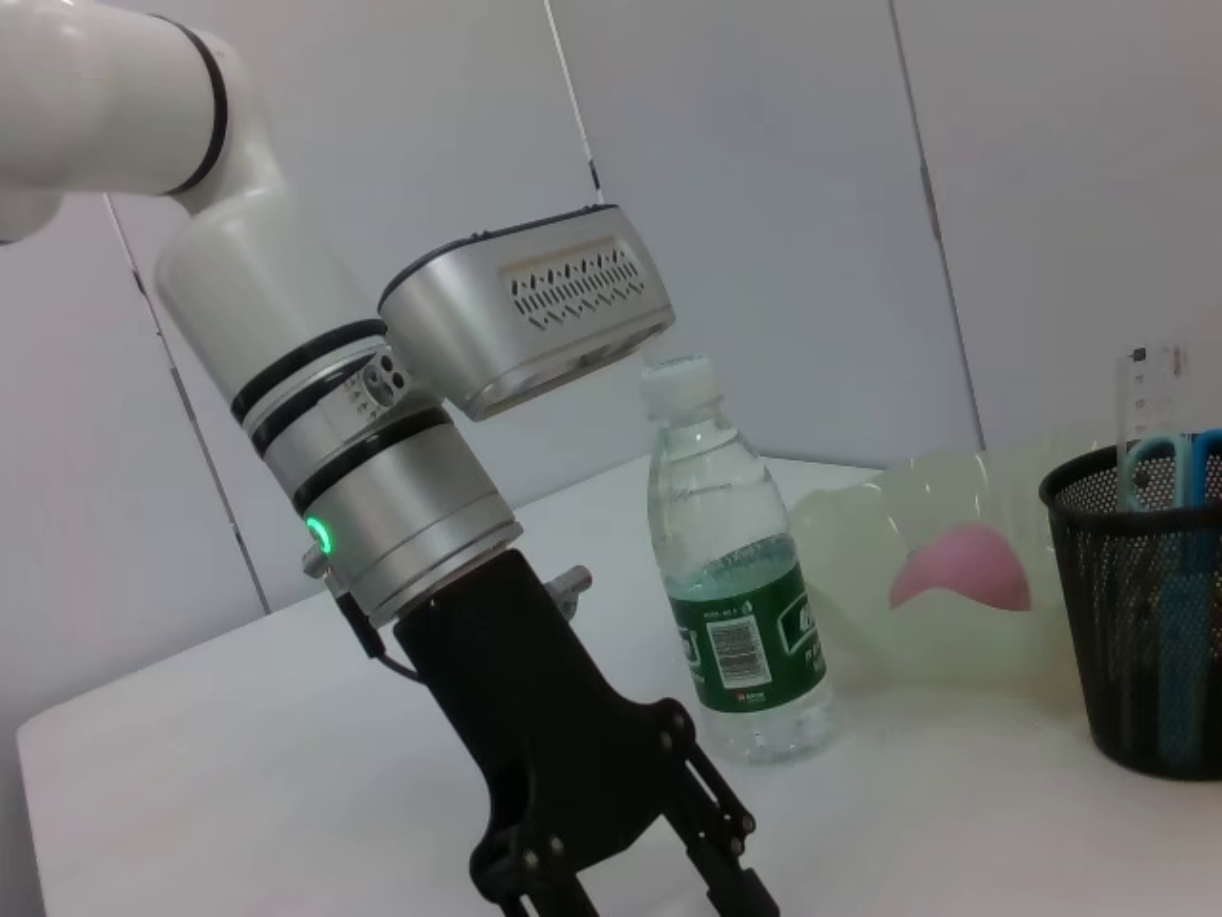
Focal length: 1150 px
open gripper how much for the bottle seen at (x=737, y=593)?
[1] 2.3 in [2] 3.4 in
1
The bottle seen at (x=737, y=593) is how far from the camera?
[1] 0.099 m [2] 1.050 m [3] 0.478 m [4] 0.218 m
3
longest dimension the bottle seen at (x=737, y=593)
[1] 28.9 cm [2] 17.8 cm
2
